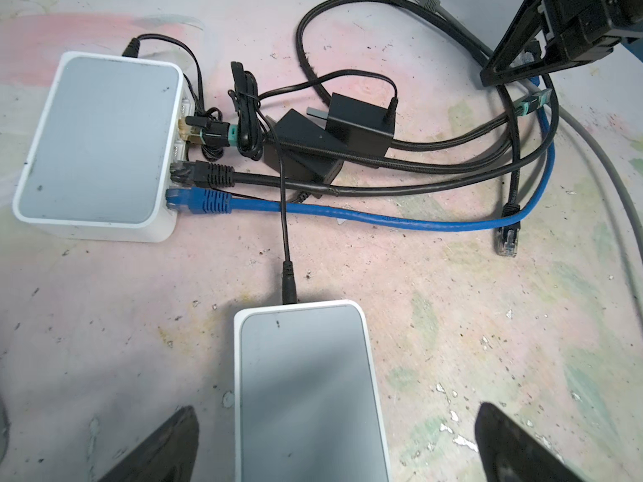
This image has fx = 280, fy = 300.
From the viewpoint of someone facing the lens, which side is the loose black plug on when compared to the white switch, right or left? left
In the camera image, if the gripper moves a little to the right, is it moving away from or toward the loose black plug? toward
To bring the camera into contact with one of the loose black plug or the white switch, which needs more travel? the loose black plug
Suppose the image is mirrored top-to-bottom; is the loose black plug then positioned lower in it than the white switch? yes
